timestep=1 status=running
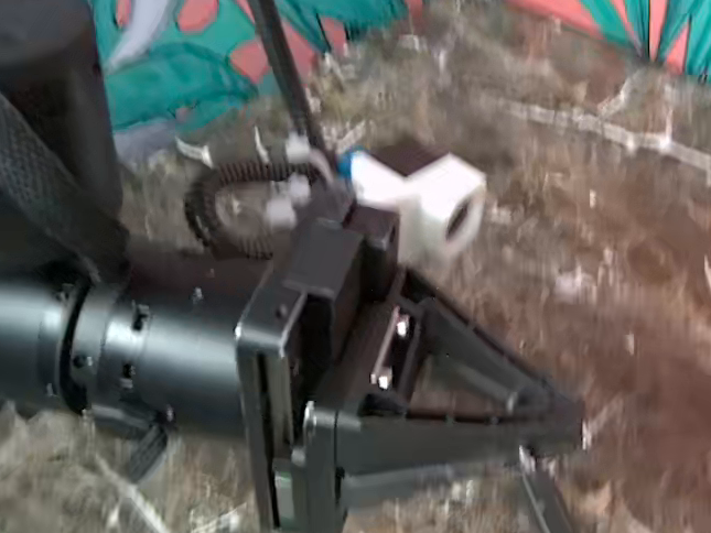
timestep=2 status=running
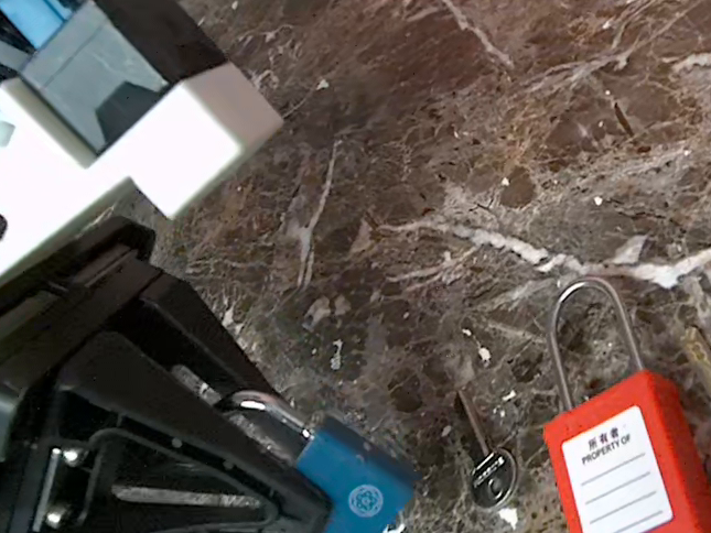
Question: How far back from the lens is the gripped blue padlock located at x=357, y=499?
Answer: About 23.8 centimetres from the camera.

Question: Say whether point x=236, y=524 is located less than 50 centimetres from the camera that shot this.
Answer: yes

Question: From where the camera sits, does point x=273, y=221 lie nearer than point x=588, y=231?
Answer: no

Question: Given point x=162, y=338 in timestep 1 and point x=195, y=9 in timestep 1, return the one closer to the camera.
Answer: Point x=162, y=338 in timestep 1, by the look of it.

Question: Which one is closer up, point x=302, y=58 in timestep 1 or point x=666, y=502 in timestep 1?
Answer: Point x=666, y=502 in timestep 1 is in front.

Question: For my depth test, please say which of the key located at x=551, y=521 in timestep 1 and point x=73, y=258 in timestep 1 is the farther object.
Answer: The key located at x=551, y=521 in timestep 1 is farther.

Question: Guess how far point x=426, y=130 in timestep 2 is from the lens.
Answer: Point x=426, y=130 in timestep 2 sits about 33.4 centimetres away.

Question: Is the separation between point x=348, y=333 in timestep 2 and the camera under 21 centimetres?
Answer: no

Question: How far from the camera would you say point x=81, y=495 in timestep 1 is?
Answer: 50.2 centimetres, roughly.

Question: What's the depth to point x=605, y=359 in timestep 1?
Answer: Around 44.5 centimetres.

